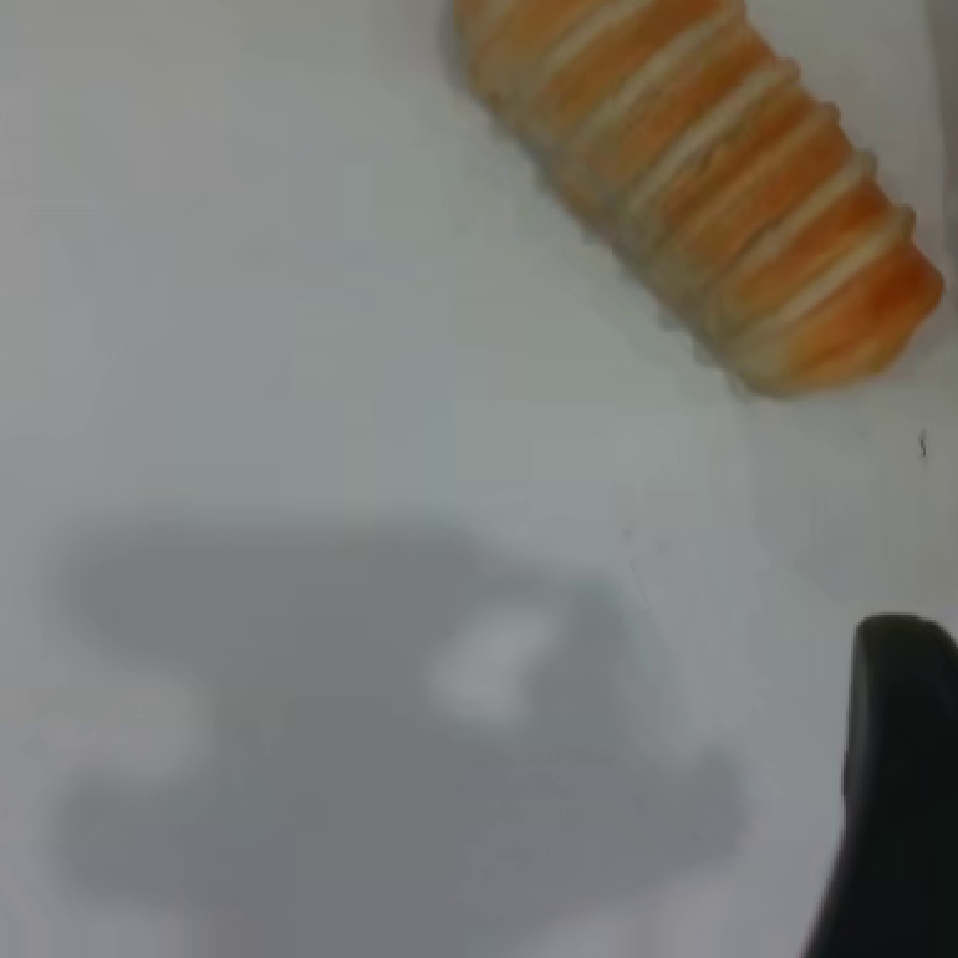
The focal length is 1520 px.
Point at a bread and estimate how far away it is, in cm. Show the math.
Position in the image: (685, 128)
Edge pixels: (587, 227), (783, 58)
Span in the image = √((783 − 587)² + (227 − 58)²) = 259 px
Physical span ≈ 6.3 cm
Depth = focal length × physical span / span in the image = 1520 × 6.3 / 259 = 37.0 cm
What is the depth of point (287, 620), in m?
0.360
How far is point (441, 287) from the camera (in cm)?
38.0
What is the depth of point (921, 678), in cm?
11.2
